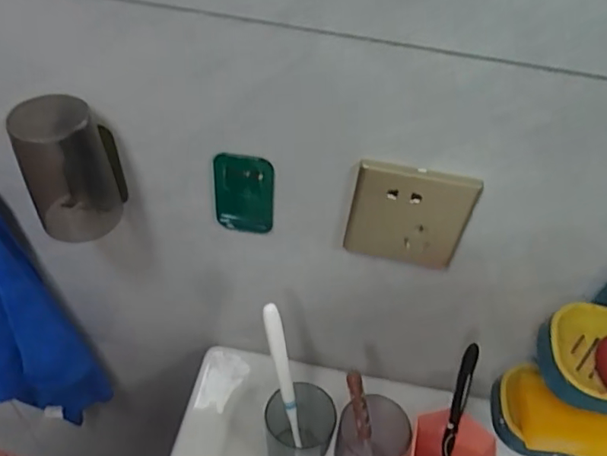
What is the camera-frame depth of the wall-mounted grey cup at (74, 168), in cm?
40.8
